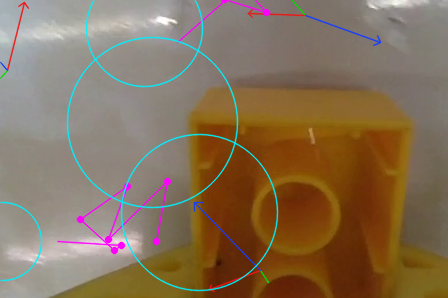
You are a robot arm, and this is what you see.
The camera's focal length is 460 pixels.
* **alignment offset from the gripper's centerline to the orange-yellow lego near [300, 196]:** right 0.3 cm / up 2.2 cm
